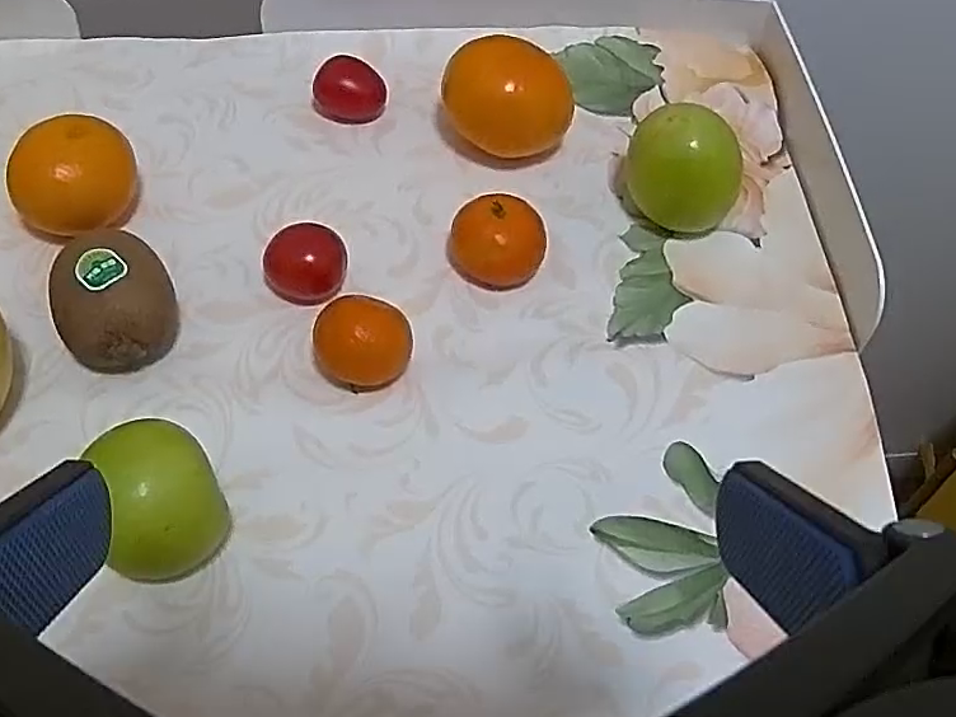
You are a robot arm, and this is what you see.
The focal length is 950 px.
If this photo were rotated a quarter turn anticlockwise, which part would the green apple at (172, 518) end up in, top or bottom?
bottom
With y growing downward, would a filter keeping objects whose y is smaller than the y of the green apple keep the cherry tomato at (305, 259)?
yes
Turn the image a quarter turn counterclockwise. Which of the green apple or the cherry tomato at (305, 259) would then be further left?
the cherry tomato
